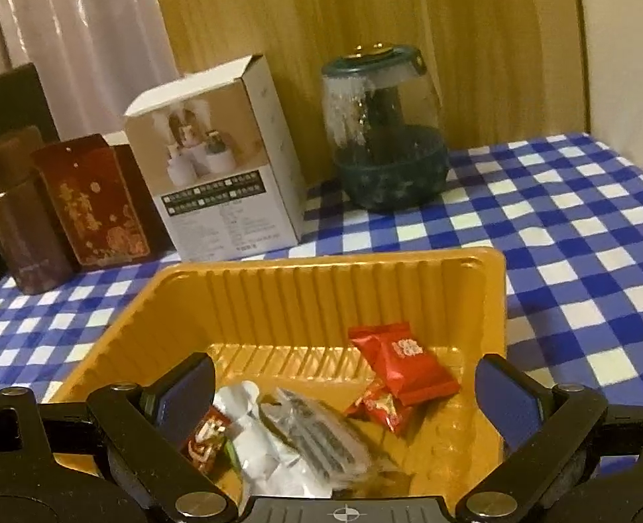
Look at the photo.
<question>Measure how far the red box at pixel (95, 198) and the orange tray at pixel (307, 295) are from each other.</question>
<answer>12.4 inches</answer>
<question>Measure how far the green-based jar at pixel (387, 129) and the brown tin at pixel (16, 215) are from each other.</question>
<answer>17.5 inches</answer>
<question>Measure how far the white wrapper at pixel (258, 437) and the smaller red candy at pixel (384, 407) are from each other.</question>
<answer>3.0 inches</answer>
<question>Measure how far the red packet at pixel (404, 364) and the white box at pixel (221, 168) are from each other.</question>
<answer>10.8 inches</answer>
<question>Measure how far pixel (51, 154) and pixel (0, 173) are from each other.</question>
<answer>3.2 inches</answer>
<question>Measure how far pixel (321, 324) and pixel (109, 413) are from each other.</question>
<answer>11.2 inches</answer>
